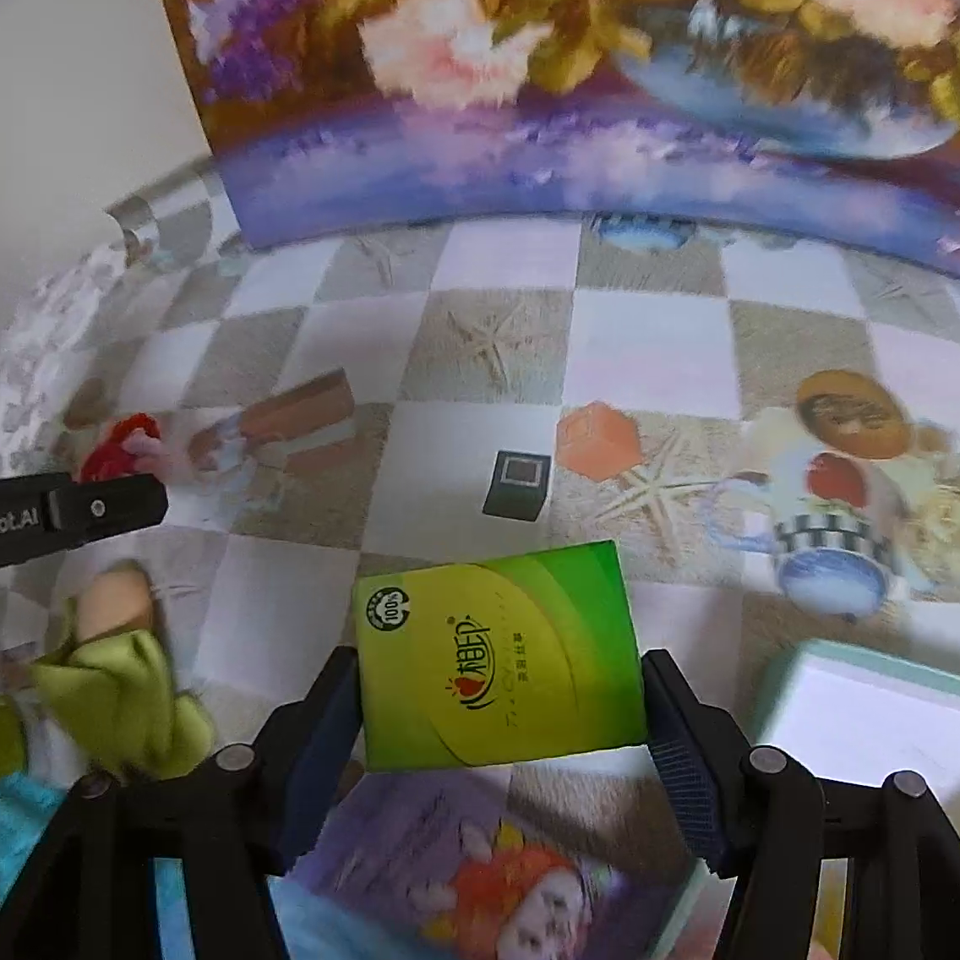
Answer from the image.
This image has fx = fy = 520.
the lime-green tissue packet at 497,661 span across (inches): 2.3
